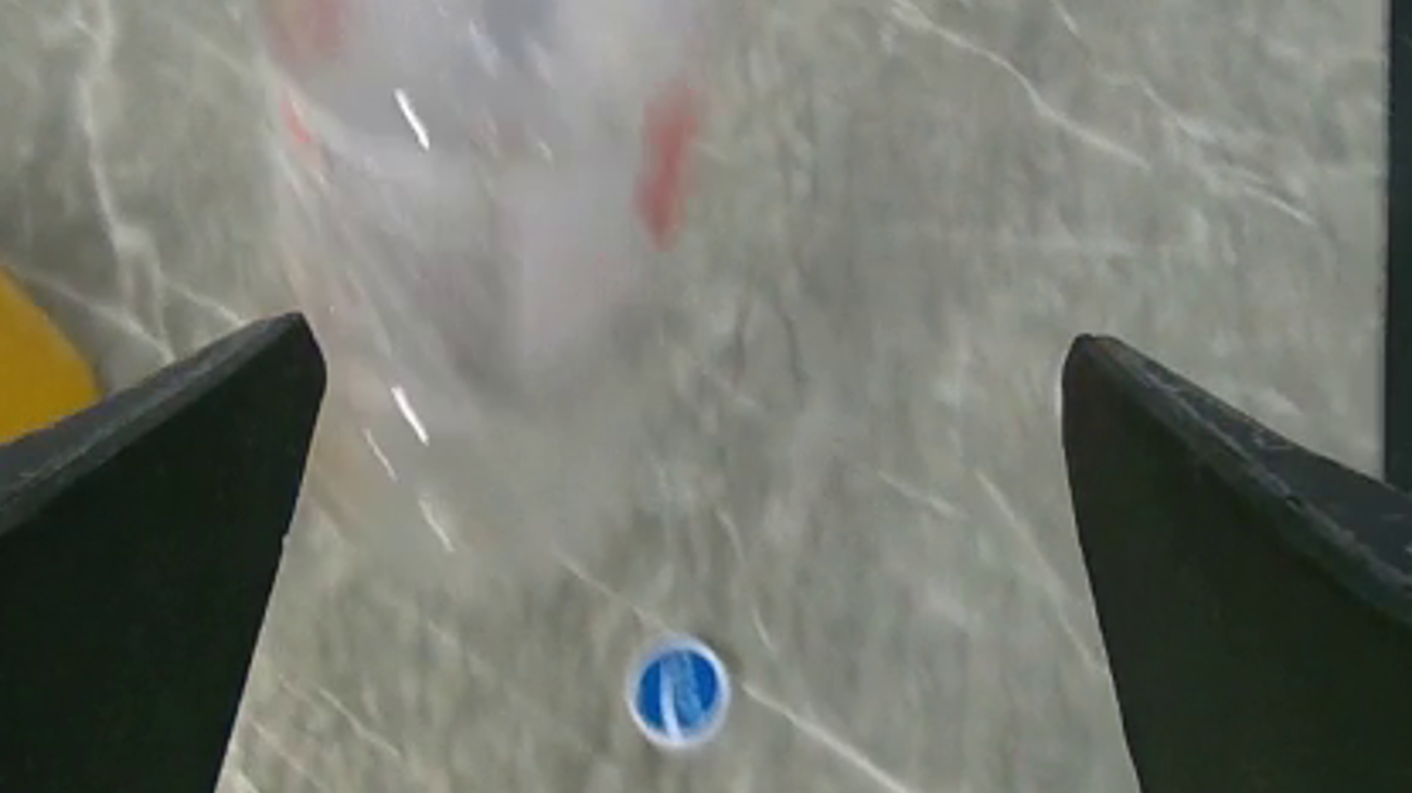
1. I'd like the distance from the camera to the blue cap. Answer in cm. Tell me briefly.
Maybe 37.9 centimeters.
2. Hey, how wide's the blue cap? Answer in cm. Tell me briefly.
Somewhere near 2.8 centimeters.
